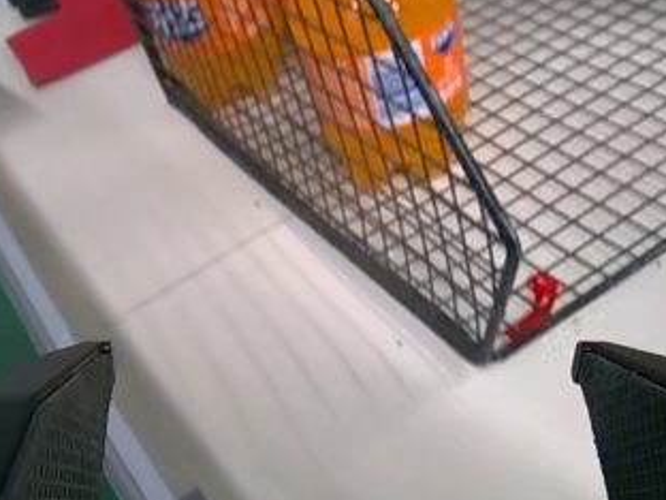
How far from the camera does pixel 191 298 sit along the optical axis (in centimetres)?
33.1

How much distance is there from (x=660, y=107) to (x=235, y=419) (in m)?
0.212

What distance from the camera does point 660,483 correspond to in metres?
0.087

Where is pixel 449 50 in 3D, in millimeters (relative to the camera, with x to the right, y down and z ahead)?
(42, -73, 317)

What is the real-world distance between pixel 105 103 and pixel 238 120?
0.096 meters

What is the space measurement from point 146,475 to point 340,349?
0.389 feet

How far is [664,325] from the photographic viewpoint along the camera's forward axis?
0.275 m

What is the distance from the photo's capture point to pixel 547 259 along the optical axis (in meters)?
0.306

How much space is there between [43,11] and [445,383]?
1.374 feet

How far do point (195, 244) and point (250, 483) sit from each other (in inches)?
4.82

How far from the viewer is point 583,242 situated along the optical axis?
0.308m

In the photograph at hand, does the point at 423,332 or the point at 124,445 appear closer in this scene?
the point at 124,445

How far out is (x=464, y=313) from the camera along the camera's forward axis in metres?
0.292

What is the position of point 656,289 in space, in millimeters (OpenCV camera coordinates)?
(106, 13, 286)

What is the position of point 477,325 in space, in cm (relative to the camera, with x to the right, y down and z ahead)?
(4.7, 2.5, 28.3)

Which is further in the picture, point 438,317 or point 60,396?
point 438,317

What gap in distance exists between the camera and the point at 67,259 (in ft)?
1.195

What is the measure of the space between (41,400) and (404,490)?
0.188 m

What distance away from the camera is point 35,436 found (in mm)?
73

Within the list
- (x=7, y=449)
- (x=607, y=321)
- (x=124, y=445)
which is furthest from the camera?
(x=607, y=321)

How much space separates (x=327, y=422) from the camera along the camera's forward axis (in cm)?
27.4

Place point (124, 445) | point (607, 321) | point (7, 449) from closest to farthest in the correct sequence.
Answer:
point (7, 449) < point (124, 445) < point (607, 321)

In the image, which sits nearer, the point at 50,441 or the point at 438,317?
the point at 50,441
